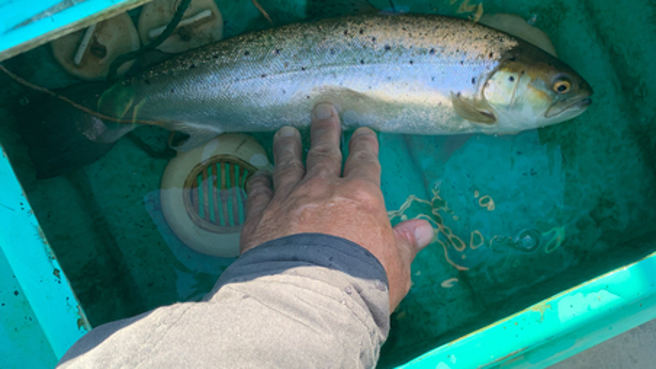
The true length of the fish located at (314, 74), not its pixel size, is 410 mm.
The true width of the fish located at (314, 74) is 80 mm.
